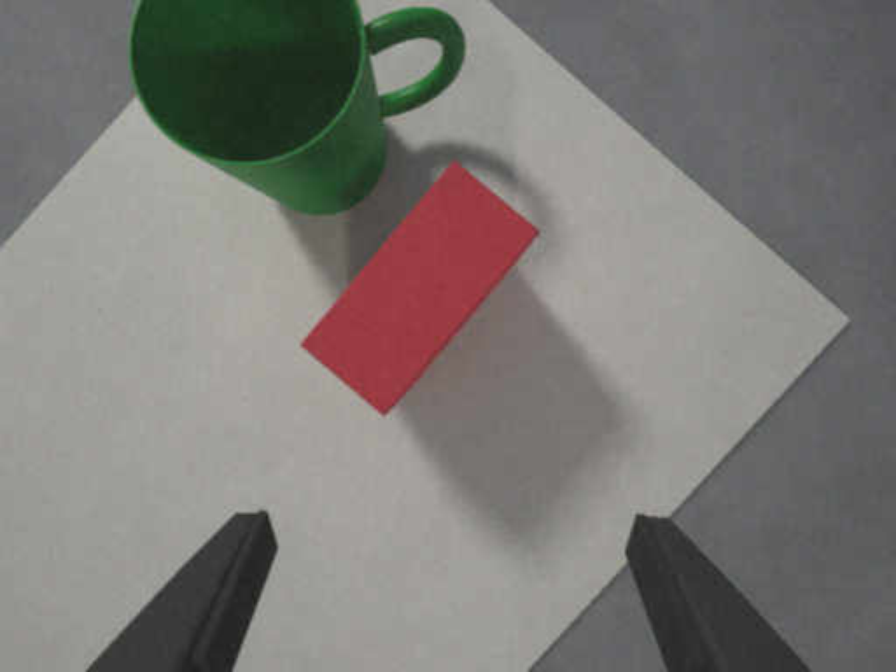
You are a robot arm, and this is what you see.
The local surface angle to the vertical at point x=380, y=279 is 90°.
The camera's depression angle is 88°.
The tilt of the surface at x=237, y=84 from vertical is 4°.
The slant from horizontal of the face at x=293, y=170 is 86°.
